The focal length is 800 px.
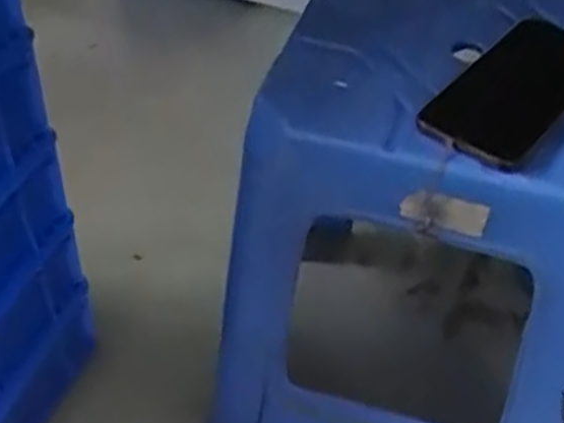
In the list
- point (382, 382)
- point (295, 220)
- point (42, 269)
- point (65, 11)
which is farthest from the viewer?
point (65, 11)

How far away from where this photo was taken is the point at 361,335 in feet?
3.15

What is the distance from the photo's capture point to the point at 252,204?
59.4 cm

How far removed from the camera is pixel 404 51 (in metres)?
0.58

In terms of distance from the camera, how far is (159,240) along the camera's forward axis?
973 millimetres

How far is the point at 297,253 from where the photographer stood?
23.63 inches

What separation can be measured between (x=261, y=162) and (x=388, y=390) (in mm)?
451

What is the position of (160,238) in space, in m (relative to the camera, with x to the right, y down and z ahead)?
(-0.147, 0.032, 0.973)

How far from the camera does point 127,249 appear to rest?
96.9cm

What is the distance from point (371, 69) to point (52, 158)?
11.07 inches

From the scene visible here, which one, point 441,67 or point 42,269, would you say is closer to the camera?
point 441,67

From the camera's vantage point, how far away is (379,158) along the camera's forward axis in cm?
50.9

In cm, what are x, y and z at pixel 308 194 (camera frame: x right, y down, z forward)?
(1.8, -1.2, 55.6)

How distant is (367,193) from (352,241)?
0.49m

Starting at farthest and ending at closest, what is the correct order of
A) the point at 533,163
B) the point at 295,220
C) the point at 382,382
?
the point at 382,382, the point at 295,220, the point at 533,163

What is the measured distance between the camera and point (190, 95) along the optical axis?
1007mm

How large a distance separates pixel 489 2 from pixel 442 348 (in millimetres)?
437

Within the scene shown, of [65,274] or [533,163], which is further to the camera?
[65,274]

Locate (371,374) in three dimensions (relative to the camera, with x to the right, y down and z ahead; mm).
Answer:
(105, 191, 940)

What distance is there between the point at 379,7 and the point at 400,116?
4.49 inches

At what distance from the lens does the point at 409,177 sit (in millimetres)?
512

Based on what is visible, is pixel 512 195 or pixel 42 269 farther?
pixel 42 269

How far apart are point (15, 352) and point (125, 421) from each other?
0.15 metres
